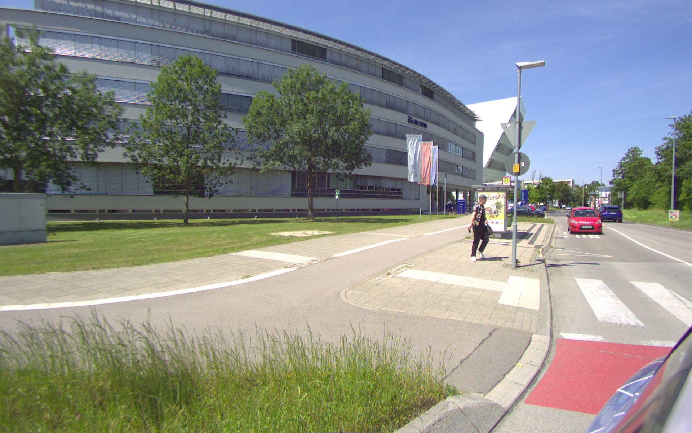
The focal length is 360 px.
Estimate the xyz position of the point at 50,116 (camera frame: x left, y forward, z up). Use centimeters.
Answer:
(1661, 2046, 527)

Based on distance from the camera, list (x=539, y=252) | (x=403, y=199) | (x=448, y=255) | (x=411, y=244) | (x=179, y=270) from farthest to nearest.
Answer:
(x=403, y=199) > (x=411, y=244) > (x=539, y=252) > (x=448, y=255) > (x=179, y=270)

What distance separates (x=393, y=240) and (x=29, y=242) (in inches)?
497

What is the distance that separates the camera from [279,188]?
36.3m

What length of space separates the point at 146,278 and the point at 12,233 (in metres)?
8.65

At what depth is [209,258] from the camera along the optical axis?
917 centimetres

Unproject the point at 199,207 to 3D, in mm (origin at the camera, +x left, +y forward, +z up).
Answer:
(13022, 32813, 452)

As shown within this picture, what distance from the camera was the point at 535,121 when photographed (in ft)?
29.4

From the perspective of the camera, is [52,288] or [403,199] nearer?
[52,288]

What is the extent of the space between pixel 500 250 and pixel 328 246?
17.8 ft

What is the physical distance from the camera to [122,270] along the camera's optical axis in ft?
25.0

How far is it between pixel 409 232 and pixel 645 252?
8.93 metres

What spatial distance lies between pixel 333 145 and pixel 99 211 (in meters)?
21.1

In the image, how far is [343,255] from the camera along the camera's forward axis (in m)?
9.93

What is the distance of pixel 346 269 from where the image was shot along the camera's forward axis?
8.02 meters

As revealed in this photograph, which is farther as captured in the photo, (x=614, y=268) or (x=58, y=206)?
(x=58, y=206)

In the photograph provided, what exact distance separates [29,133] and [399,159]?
35731mm

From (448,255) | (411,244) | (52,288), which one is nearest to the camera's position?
(52,288)

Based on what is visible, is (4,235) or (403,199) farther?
(403,199)

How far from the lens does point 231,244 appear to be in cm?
1166

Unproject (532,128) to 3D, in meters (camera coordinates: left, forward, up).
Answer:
(-4.83, 9.03, 2.04)

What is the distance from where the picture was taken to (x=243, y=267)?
8102 mm

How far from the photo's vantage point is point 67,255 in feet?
30.2
